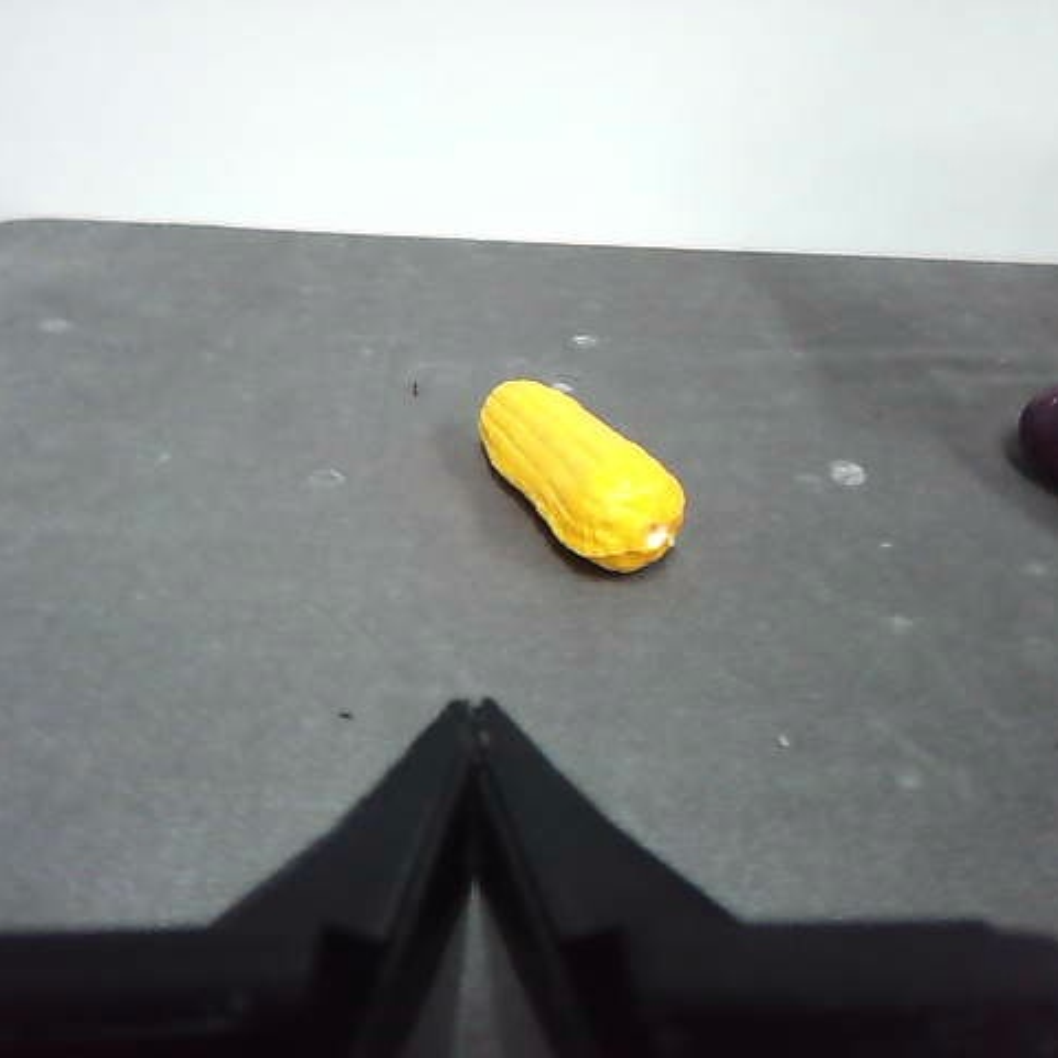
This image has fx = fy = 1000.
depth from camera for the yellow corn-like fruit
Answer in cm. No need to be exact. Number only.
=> 36
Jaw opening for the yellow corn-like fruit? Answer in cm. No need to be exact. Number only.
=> 5
